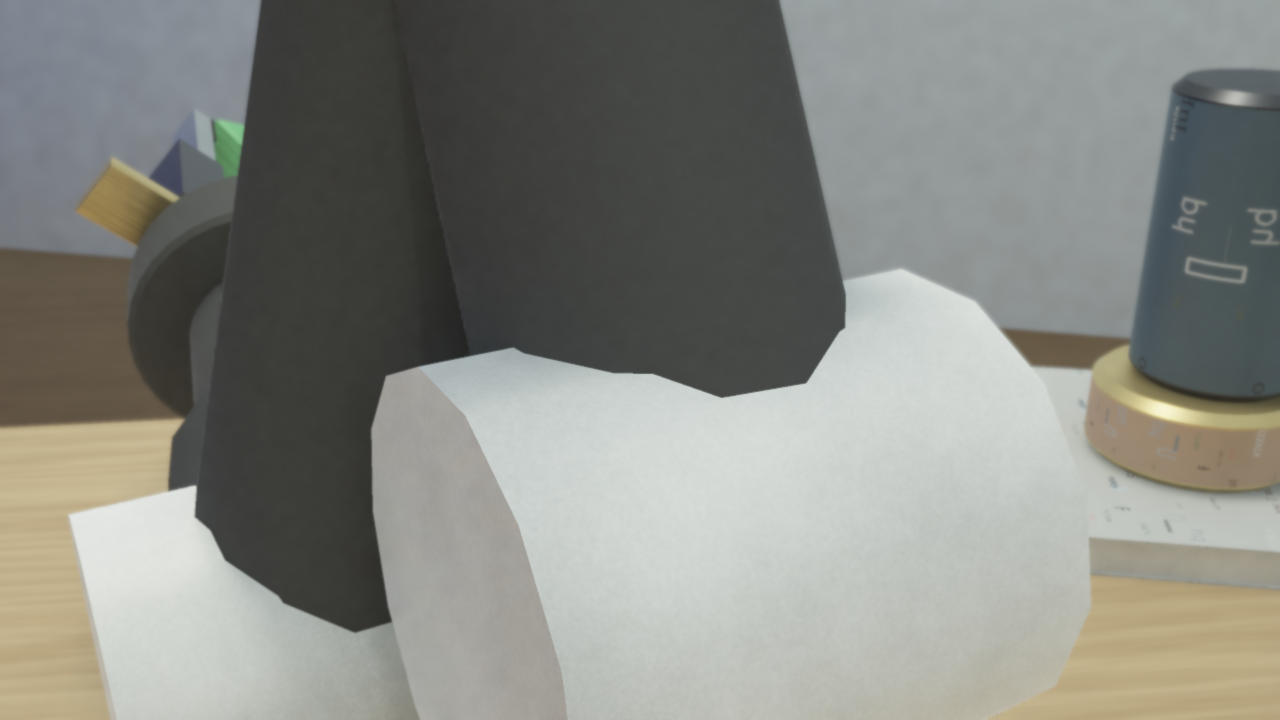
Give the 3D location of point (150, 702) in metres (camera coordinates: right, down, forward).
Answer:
(-0.088, 0.061, 0.221)

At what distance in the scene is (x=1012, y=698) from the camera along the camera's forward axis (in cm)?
19.9

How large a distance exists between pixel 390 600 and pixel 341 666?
0.023m

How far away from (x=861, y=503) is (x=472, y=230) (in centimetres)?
7.1

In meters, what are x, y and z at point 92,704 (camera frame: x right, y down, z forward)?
(-0.179, 0.113, 0.403)

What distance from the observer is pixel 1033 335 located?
98.88 inches

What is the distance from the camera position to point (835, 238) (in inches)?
100.90

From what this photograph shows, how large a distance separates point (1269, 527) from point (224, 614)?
399 millimetres

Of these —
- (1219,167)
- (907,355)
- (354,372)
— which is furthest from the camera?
(1219,167)

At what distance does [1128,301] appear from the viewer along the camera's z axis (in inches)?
97.22

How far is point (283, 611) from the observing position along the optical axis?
0.235 m

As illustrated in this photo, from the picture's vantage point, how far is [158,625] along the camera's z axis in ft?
0.741

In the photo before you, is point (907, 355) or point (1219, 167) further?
point (1219, 167)

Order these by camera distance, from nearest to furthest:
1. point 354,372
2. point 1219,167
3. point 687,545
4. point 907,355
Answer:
point 687,545, point 907,355, point 354,372, point 1219,167

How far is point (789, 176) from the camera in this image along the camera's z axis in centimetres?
18.8

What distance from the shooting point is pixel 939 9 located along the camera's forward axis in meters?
2.344

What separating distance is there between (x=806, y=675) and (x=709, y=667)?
0.053ft

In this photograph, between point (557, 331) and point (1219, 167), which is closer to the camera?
point (557, 331)

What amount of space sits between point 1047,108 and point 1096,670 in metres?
2.130

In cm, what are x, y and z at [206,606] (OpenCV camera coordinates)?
(-8.1, 4.6, 23.1)

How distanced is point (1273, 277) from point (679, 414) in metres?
0.378

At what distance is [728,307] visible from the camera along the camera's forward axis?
178 millimetres
